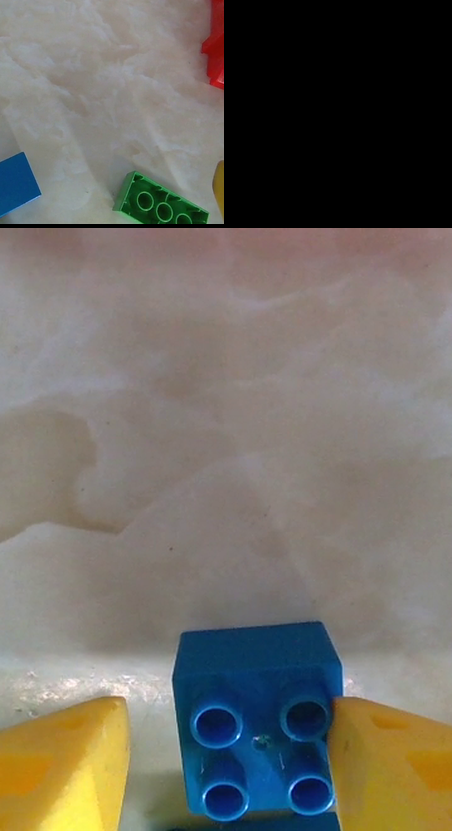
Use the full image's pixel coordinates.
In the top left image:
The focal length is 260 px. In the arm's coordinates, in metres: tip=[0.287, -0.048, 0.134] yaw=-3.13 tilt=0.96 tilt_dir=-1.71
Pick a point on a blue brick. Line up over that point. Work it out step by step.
Blue brick: pixel (4, 186)
Going straight down, the gripper lands at: (49, 195)
Error right in the image ≈ -0.033 m
Error up in the image ≈ 0.002 m
Image right, in the arm's axes = (cos(yaw), sin(yaw)) = (cos(-3.13), sin(-3.13)) = (-1.000, -0.012)
Image up, in the arm's axes = (-sin(yaw), cos(yaw)) = (0.012, -1.000)
Move = error right · image right + error up · image up = -0.033 · (-1.000, -0.012) + 0.002 · (0.012, -1.000) = (0.033, -0.002) m
Target = tip + move = (0.287, -0.048) + (0.033, -0.002) = (0.320, -0.050) m
Length of the move = √(0.033² + (-0.002)²) = 0.033 m
Lined up before the move (within 0.02 m)? 0.033 ≥ 0.02, so no
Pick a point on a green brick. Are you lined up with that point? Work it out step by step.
Green brick: pixel (161, 207)
Going straight down, the gripper lands at: (49, 195)
Error right in the image ≈ 0.083 m
Error up in the image ≈ -0.008 m
Image right, in the arm's axes = (cos(yaw), sin(yaw)) = (cos(-3.13), sin(-3.13)) = (-1.000, -0.012)
Image up, in the arm's axes = (-sin(yaw), cos(yaw)) = (0.012, -1.000)
Move = error right · image right + error up · image up = 0.083 · (-1.000, -0.012) + (-0.008) · (0.012, -1.000) = (-0.083, 0.007) m
Target = tip + move = (0.287, -0.048) + (-0.083, 0.007) = (0.204, -0.041) m
Length of the move = √((-0.083)² + 0.007²) = 0.083 m
Lined up (within 0.02 m)? 0.083 ≥ 0.02, so no
